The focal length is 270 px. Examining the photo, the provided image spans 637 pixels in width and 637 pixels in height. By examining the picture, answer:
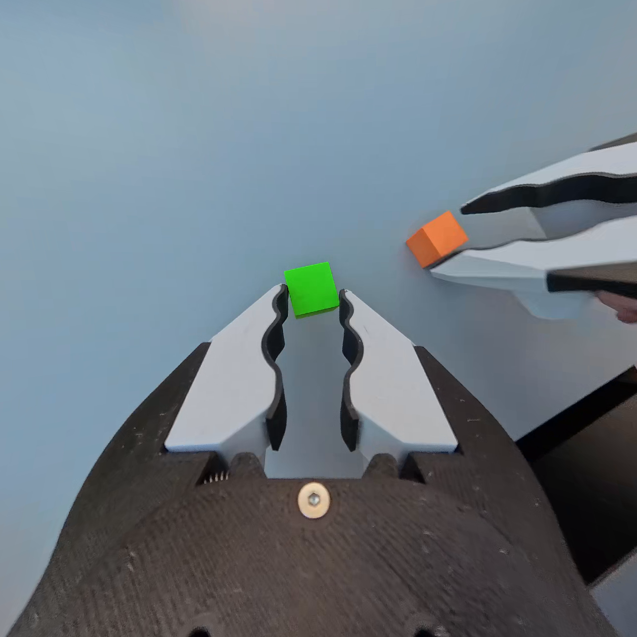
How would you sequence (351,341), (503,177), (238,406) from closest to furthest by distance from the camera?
(238,406), (351,341), (503,177)

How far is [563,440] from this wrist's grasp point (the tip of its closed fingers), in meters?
0.224

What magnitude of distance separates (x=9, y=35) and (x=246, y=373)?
30.5cm

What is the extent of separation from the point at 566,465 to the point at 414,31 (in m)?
0.376

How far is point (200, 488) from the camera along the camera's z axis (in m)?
0.052

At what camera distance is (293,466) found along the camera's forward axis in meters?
0.178

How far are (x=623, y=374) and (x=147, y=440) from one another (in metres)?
0.340

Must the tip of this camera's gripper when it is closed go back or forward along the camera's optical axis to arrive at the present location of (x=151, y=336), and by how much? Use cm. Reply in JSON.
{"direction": "forward", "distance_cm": 2.3}

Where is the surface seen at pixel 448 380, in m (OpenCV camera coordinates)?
(0.039, 0.019, 0.081)

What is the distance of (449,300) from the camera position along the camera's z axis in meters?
0.207

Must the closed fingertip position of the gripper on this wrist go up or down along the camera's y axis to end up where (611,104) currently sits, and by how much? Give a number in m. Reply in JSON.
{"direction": "up", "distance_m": 0.186}

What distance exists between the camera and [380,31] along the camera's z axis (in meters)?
0.227

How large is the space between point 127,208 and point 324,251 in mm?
139

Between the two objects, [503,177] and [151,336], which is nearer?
[151,336]

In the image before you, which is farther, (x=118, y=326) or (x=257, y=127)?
(x=257, y=127)

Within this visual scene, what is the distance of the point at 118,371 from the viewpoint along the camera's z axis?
171 mm

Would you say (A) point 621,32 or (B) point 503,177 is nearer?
(B) point 503,177

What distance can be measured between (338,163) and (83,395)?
23.7cm

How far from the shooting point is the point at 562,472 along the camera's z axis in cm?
20.1

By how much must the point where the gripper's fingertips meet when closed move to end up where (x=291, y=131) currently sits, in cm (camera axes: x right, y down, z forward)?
(-2.1, -13.0, 5.3)

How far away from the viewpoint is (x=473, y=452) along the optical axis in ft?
0.205

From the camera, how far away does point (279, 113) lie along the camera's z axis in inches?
8.13

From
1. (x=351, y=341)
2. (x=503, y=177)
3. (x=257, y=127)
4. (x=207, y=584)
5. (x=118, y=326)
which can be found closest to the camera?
(x=207, y=584)

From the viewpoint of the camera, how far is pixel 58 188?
17.8 cm

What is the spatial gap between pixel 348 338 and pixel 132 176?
0.195 m

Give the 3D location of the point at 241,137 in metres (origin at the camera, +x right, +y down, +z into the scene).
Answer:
(-0.058, -0.136, 0.200)

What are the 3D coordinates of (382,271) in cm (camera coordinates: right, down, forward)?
(4.9, -3.5, 20.3)
